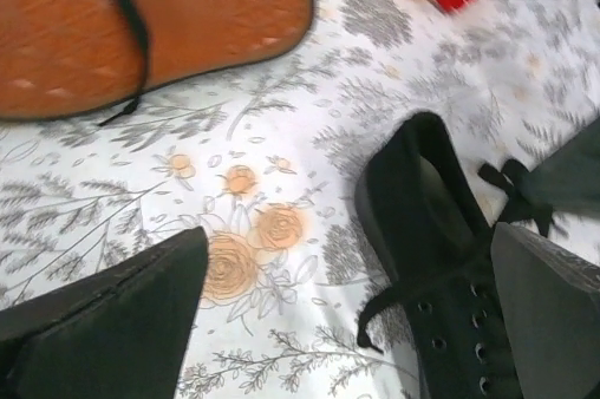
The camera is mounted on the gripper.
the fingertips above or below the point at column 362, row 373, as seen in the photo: above
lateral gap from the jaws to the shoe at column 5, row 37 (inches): left: 7.2
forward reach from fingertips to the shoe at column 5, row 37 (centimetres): 14.2
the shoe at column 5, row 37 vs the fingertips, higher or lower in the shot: higher
